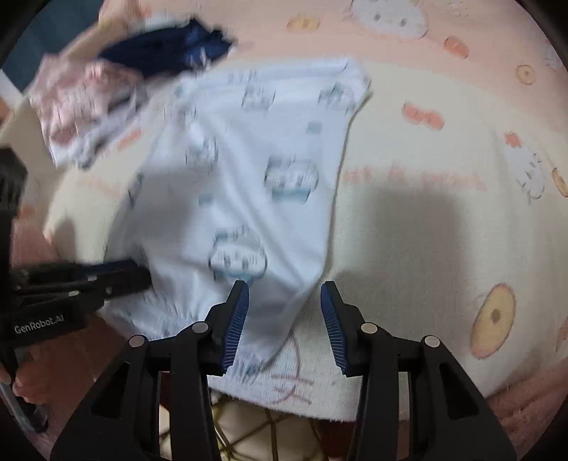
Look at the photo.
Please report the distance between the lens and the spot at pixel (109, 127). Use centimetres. 23.4 cm
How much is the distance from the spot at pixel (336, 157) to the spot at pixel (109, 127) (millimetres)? 347 mm
